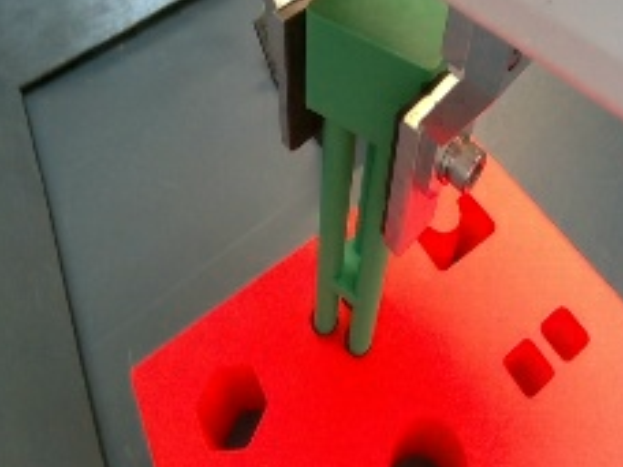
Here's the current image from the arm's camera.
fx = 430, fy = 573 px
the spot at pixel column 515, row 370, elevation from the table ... 3.2 cm
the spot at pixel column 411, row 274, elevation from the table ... 5.0 cm
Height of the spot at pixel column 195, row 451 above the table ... 5.0 cm
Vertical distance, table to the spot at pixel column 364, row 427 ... 5.0 cm
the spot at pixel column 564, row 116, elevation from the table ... 0.0 cm
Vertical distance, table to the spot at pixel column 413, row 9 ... 17.8 cm
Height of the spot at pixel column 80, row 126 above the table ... 0.0 cm
